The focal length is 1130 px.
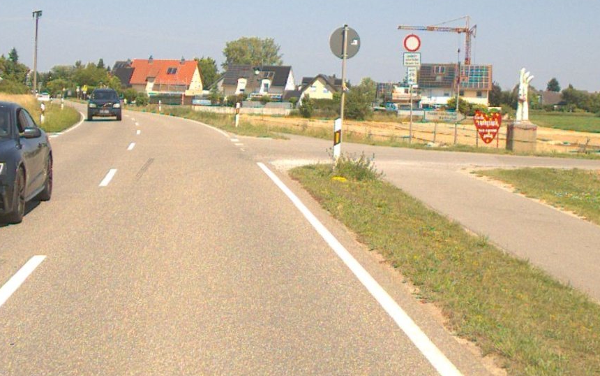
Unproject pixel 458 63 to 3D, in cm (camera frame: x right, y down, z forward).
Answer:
(505, -381, 3615)

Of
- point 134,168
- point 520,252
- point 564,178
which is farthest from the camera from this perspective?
point 564,178

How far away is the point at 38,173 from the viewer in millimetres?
14453

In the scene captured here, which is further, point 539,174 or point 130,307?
point 539,174

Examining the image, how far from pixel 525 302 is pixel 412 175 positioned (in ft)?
50.0

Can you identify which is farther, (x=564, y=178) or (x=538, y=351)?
(x=564, y=178)

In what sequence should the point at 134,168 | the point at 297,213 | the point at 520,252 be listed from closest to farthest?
1. the point at 520,252
2. the point at 297,213
3. the point at 134,168

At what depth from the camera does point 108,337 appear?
7133mm

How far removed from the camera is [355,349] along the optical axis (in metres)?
6.93

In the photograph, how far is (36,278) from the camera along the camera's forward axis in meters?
9.21

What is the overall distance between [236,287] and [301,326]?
148cm

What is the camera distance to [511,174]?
1017 inches

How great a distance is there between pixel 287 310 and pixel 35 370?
2266 millimetres

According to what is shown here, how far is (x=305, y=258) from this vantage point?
10.7 meters

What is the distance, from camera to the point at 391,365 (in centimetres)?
651

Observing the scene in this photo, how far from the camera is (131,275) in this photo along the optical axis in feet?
31.2

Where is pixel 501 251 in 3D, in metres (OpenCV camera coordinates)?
(2.16, 0.65, 12.33)

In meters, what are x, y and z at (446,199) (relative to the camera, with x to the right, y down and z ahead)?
(2.49, 0.18, 19.45)

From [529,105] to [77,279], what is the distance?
32.9 meters

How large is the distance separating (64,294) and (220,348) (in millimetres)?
2176

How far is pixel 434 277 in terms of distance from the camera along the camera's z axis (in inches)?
370

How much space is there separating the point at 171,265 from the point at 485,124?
102 feet

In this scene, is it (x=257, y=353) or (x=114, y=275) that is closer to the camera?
(x=257, y=353)
